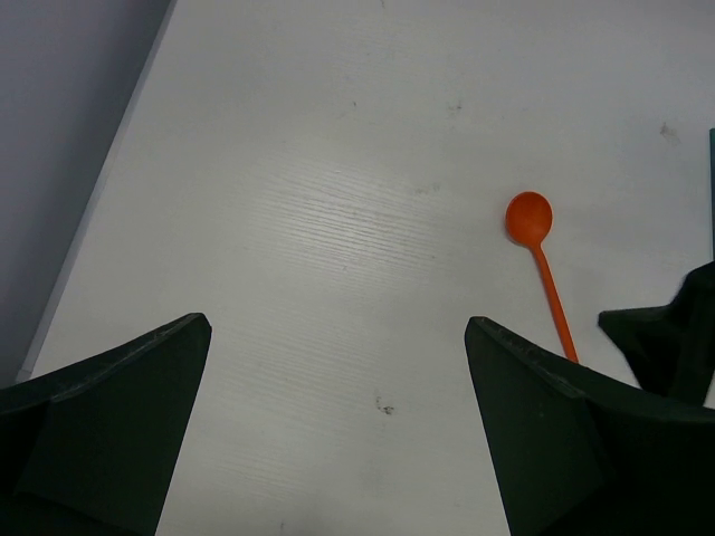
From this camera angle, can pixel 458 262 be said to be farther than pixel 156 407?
Yes

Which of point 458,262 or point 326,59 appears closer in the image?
point 458,262

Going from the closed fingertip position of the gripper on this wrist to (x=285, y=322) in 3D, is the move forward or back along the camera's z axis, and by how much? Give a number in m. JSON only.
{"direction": "forward", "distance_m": 0.203}

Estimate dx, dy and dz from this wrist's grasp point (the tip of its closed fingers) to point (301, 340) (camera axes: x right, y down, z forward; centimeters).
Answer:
(-3.6, 3.5, 20.1)

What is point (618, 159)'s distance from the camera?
0.383 meters

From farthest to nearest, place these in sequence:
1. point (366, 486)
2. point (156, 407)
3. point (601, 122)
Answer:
1. point (601, 122)
2. point (366, 486)
3. point (156, 407)

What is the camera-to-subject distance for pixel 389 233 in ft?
1.206

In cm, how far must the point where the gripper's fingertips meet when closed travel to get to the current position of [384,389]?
20.9

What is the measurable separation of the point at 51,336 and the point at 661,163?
0.540 meters

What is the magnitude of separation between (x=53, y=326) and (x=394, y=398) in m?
0.282

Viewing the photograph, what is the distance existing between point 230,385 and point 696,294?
30.1cm

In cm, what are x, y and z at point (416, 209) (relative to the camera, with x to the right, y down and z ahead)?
(5.4, -5.6, 37.2)

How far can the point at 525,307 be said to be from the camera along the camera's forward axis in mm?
357

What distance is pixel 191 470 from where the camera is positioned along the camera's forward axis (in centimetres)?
33.0

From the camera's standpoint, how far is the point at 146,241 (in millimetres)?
364

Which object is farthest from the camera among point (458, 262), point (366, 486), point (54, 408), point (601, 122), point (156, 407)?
point (601, 122)

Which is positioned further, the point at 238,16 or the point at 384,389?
the point at 238,16

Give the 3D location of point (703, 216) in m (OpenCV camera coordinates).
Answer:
(0.303, -0.051, 0.373)

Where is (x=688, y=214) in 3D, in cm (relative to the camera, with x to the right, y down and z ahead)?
(29.1, -5.2, 37.3)

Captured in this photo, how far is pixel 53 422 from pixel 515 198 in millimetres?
353

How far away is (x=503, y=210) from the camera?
37.2 centimetres

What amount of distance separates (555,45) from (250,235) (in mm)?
333

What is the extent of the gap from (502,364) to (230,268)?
0.932 ft

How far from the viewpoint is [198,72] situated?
1.297ft

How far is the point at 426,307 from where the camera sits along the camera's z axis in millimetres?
356

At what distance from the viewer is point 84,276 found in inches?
14.11

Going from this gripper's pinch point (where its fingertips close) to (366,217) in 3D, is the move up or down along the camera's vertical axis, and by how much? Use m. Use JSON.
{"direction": "up", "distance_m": 0.066}
